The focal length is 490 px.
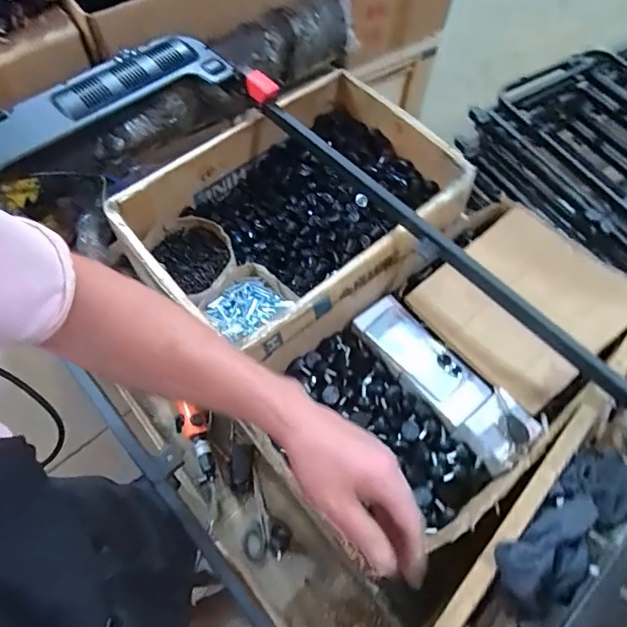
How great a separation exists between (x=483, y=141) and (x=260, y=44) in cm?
87.4

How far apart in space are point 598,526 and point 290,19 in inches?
39.31

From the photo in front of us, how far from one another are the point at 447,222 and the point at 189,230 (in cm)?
46.3

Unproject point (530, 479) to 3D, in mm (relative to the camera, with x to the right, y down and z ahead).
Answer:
(268, 205, 602)

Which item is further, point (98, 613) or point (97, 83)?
point (97, 83)

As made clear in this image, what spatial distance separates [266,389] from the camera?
0.425 m

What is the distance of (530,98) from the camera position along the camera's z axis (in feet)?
5.283

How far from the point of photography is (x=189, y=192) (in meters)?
0.856

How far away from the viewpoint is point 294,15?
0.978 meters

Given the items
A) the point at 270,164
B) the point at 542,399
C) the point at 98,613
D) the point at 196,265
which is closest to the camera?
the point at 98,613

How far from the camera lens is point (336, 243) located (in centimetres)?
85.2

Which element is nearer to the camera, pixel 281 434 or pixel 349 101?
pixel 281 434

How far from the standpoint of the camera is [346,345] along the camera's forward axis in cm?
79.8

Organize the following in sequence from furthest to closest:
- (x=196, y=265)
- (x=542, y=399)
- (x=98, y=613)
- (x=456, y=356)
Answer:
(x=196, y=265) > (x=456, y=356) > (x=542, y=399) > (x=98, y=613)

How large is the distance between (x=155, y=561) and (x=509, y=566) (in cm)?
38.2

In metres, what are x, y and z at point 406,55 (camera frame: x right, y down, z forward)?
(0.229, -0.637, 1.202)

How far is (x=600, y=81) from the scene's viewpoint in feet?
5.290

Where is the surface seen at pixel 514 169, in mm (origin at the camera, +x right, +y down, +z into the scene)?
(624, -445, 1512)

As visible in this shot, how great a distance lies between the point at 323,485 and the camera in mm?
404

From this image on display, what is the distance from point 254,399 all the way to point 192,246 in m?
0.517

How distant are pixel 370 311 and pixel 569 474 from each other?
35.7 centimetres

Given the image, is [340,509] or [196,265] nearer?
[340,509]

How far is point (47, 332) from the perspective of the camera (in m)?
0.387
